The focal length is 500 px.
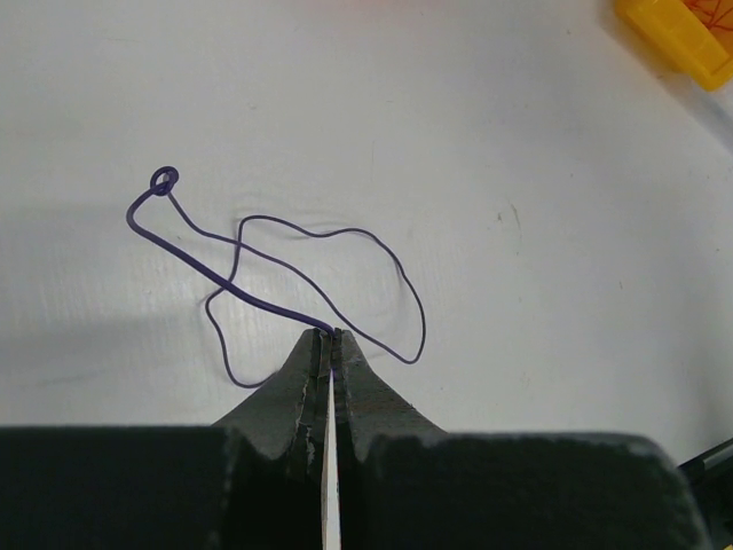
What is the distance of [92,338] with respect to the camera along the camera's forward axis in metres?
0.222

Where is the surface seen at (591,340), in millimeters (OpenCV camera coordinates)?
(175, 51, 396)

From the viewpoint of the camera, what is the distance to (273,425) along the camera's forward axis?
7.7 centimetres

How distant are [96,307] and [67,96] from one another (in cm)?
9.8

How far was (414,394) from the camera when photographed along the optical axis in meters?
0.310

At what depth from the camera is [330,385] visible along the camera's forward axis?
0.101 metres

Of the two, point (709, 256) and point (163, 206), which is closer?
point (163, 206)

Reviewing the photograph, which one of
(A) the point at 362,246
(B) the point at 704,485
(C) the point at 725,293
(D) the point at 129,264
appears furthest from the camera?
(C) the point at 725,293

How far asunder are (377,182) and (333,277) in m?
0.065

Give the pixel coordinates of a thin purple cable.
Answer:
(304,267)

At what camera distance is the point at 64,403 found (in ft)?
0.704

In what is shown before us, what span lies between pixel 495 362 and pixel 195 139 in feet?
0.779

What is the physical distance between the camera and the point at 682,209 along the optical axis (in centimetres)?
46.5

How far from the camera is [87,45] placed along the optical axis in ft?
0.740

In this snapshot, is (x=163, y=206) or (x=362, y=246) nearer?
(x=163, y=206)

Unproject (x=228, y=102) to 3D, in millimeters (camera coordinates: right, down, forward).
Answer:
(-73, -91, 259)

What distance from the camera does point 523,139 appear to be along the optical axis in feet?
1.205
